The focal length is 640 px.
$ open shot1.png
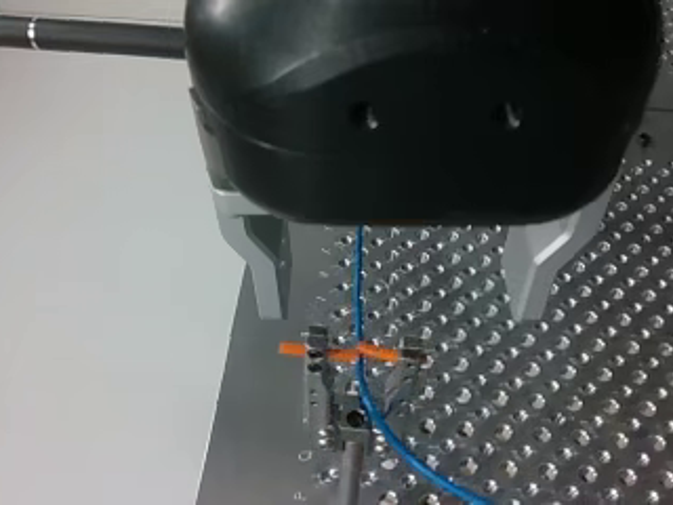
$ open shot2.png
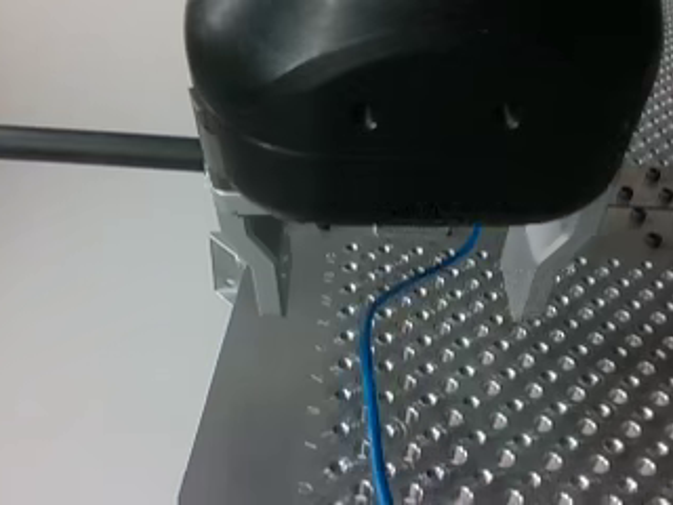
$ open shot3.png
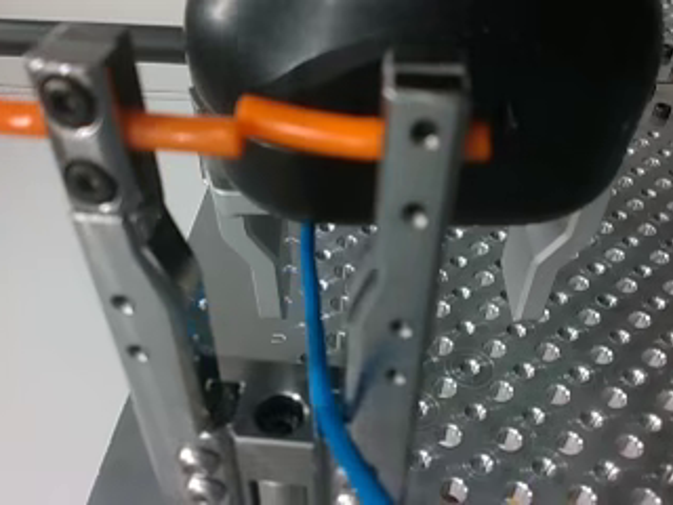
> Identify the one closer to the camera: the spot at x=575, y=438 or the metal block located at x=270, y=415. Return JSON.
{"estimate": "metal block located at x=270, y=415"}
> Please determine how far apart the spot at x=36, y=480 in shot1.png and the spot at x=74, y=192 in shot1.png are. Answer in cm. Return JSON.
{"estimate_cm": 21.5}
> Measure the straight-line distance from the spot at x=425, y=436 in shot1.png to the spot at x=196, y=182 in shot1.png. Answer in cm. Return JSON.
{"estimate_cm": 25.5}
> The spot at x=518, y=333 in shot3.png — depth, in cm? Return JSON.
{"estimate_cm": 25.3}
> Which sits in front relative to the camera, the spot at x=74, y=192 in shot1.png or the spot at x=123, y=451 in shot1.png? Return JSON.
{"estimate": "spot at x=123, y=451 in shot1.png"}
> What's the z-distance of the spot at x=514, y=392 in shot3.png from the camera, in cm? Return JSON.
{"estimate_cm": 22.7}
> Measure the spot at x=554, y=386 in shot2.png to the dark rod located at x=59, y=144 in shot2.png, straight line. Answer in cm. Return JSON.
{"estimate_cm": 45.5}
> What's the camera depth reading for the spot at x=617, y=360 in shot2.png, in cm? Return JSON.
{"estimate_cm": 32.0}
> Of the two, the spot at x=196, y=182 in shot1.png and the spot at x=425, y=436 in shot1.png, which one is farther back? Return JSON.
{"estimate": "spot at x=196, y=182 in shot1.png"}
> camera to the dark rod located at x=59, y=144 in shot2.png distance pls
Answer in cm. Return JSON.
{"estimate_cm": 56.1}
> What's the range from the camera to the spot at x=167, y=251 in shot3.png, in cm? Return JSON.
{"estimate_cm": 6.3}
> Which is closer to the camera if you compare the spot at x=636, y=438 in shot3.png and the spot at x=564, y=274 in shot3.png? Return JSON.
{"estimate": "spot at x=636, y=438 in shot3.png"}
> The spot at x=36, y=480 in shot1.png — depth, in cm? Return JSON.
{"estimate_cm": 32.6}
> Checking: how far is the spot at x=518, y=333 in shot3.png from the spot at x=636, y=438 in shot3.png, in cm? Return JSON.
{"estimate_cm": 5.8}
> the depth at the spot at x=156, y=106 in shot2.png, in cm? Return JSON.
{"estimate_cm": 173.4}
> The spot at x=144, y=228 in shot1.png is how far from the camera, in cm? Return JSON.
{"estimate_cm": 44.1}
